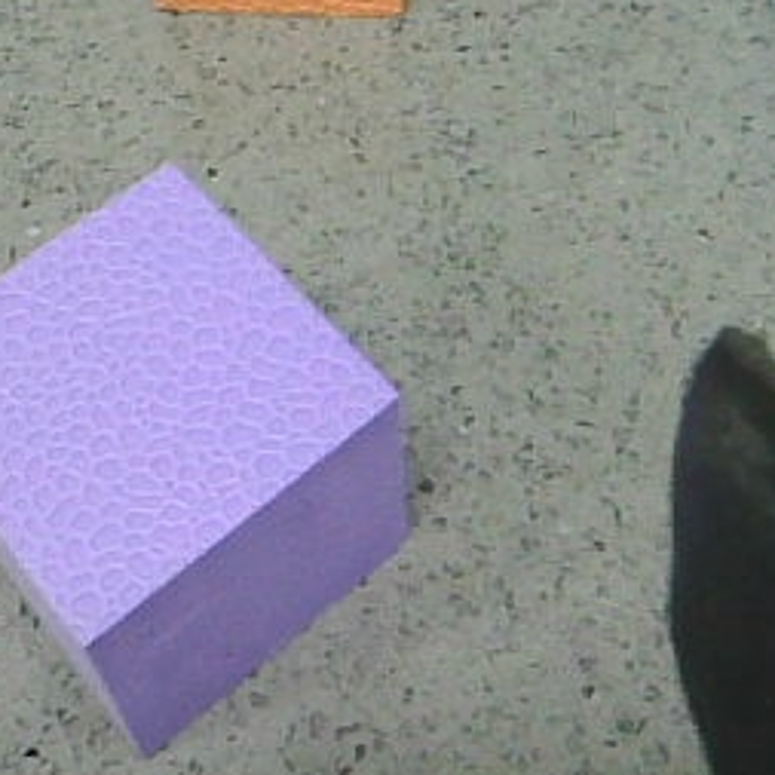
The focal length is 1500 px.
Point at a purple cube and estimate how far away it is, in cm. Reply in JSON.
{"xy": [170, 442], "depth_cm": 22.6}
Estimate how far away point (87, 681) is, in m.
0.251
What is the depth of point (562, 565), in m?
0.272
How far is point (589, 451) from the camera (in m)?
0.284
